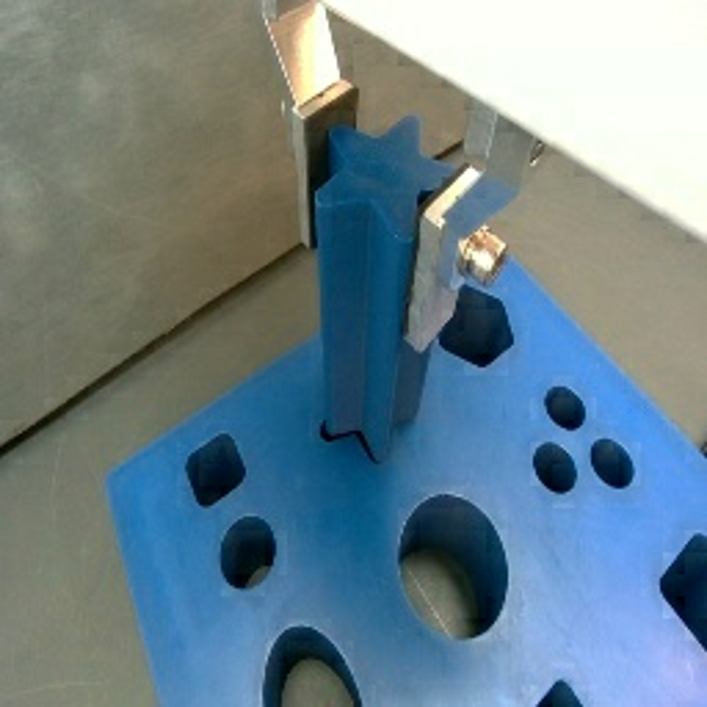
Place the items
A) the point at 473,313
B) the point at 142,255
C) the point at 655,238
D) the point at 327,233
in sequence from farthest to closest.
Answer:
the point at 655,238
the point at 142,255
the point at 473,313
the point at 327,233

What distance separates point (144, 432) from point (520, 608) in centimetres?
21.1

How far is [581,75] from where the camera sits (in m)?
0.067

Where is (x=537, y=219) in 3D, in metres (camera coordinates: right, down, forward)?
(0.154, -0.083, 0.345)

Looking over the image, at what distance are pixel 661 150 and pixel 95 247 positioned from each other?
0.915 ft

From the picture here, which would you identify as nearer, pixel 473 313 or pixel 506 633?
pixel 506 633

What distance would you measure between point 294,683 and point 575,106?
193 mm

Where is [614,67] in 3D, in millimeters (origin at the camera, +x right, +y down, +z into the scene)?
(40, -32, 64)

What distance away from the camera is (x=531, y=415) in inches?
7.99

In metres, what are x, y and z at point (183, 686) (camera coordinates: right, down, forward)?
(-0.057, 0.088, 0.152)

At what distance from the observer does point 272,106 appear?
0.303 metres

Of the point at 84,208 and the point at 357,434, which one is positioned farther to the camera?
the point at 84,208

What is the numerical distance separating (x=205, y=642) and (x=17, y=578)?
0.128m

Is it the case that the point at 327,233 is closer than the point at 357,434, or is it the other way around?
the point at 327,233

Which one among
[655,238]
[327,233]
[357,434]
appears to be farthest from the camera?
[655,238]

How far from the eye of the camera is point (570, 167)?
1.245ft

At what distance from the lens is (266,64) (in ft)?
0.978

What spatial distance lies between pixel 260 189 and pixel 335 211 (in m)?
0.201

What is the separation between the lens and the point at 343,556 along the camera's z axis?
173 mm

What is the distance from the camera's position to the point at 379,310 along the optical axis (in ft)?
0.449

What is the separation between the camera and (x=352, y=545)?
175mm

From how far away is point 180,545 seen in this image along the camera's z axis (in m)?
0.175

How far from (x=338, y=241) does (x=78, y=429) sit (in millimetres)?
212
